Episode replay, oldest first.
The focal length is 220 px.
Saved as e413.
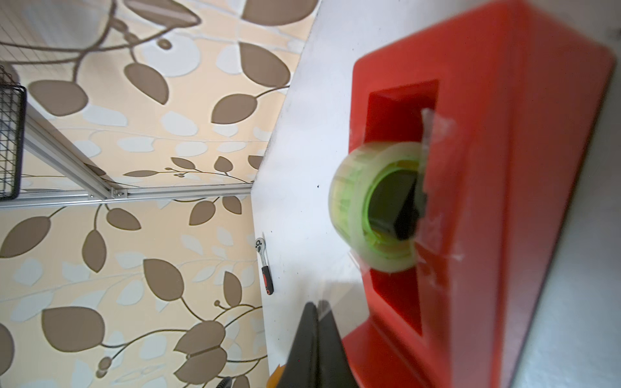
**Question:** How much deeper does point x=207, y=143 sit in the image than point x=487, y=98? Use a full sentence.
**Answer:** How much farther point x=207, y=143 is than point x=487, y=98 from the camera: 488 millimeters.

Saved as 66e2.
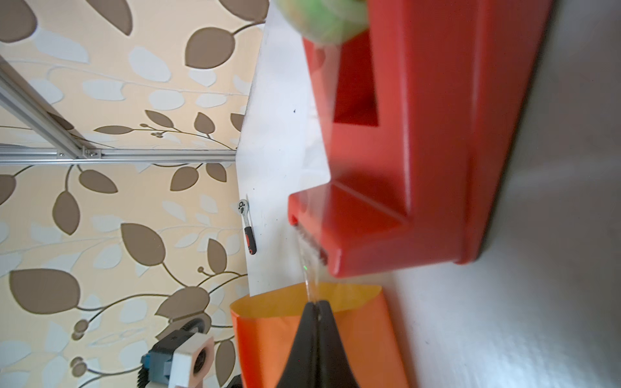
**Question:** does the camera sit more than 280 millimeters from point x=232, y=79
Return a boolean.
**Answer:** True

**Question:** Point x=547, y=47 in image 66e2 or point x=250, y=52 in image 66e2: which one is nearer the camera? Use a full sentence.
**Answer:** Of point x=547, y=47 in image 66e2 and point x=250, y=52 in image 66e2, the one in front from the camera's view is point x=547, y=47 in image 66e2.

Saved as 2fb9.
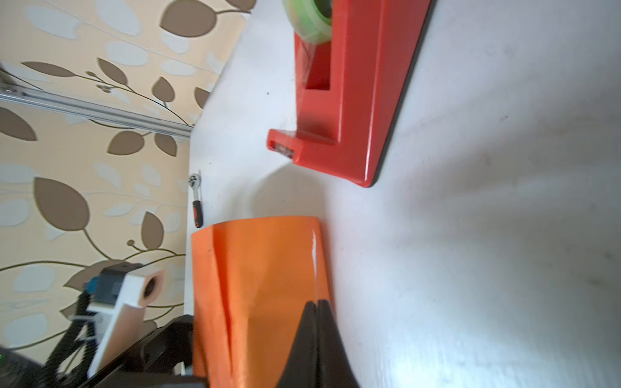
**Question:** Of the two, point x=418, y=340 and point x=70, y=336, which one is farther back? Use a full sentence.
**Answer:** Between point x=418, y=340 and point x=70, y=336, the object deeper in the scene is point x=70, y=336.

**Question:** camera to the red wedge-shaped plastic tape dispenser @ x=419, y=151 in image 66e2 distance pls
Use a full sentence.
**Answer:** The red wedge-shaped plastic tape dispenser @ x=419, y=151 in image 66e2 sits 60 millimeters from the camera.

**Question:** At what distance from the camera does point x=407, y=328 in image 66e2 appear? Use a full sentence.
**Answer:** Point x=407, y=328 in image 66e2 sits 127 millimeters from the camera.

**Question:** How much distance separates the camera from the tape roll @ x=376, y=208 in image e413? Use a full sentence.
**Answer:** From the lens, the tape roll @ x=376, y=208 in image e413 is about 76 millimeters away.

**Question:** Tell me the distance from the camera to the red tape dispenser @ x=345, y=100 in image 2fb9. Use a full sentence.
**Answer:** Looking through the camera, the red tape dispenser @ x=345, y=100 in image 2fb9 is about 122 millimeters away.

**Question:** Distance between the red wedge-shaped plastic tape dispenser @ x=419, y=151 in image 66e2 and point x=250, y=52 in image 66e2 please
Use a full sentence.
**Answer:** The vector from the red wedge-shaped plastic tape dispenser @ x=419, y=151 in image 66e2 to point x=250, y=52 in image 66e2 has a length of 469 millimeters.

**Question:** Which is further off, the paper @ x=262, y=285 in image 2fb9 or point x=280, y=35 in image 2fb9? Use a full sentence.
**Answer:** Between point x=280, y=35 in image 2fb9 and the paper @ x=262, y=285 in image 2fb9, the one that lies farther from the camera is point x=280, y=35 in image 2fb9.

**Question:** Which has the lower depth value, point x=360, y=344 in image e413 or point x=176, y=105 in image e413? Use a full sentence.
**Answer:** Of point x=360, y=344 in image e413 and point x=176, y=105 in image e413, the lower depth value goes to point x=360, y=344 in image e413.

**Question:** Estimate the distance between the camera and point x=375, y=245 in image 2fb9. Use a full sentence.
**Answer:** Point x=375, y=245 in image 2fb9 lies at roughly 156 millimeters from the camera.

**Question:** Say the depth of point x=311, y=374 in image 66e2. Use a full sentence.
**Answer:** Point x=311, y=374 in image 66e2 is at a depth of 58 millimeters.

